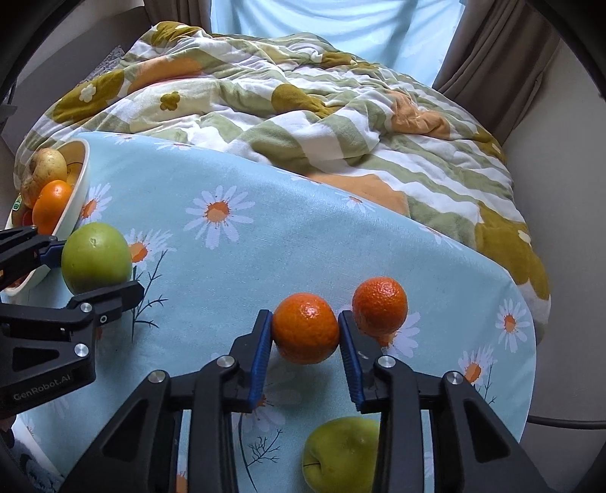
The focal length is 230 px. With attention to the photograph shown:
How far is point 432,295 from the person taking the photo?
0.160 meters

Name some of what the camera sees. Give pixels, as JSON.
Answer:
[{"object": "bowl", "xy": [78, 197]}]

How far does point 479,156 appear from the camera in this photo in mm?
520

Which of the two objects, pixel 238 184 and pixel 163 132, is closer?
pixel 238 184

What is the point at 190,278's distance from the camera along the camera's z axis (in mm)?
147

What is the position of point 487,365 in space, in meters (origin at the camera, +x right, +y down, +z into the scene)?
(0.163, 0.093, 0.141)

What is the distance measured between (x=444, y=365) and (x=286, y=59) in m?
0.937

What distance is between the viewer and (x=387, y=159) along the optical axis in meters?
0.478

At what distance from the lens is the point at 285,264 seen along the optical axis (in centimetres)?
15.8

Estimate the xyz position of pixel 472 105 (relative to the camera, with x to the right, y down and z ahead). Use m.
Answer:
(0.826, -0.756, 0.719)

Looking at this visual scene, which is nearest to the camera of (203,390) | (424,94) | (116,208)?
(203,390)

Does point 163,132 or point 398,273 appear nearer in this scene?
point 398,273

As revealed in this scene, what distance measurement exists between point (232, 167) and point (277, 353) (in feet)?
0.509

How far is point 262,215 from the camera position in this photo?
170 millimetres

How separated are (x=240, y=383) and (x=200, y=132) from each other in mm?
495

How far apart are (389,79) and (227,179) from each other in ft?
2.691

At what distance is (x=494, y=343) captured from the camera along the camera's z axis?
14.9cm

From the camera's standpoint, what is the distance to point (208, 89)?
0.453m
